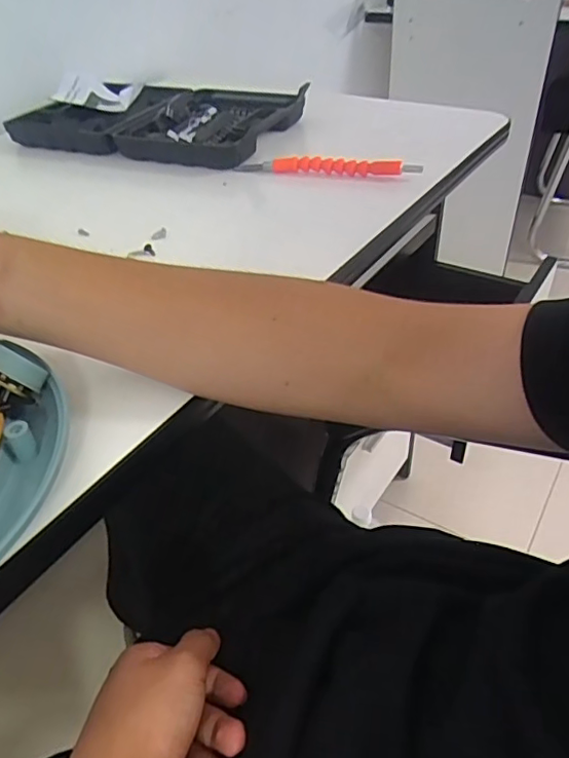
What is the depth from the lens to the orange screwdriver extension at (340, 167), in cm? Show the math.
Opposite edges: (244, 163), (422, 170)
Actual size parallel to the image plane ≈ 19.0 cm
Size in the image = √((422 − 244)² + (170 − 163)²) = 178 px
Focal length ≈ 580 px
Depth = focal length × actual size ÷ size in the image = 580 × 19.0 ÷ 178 = 61.9 cm
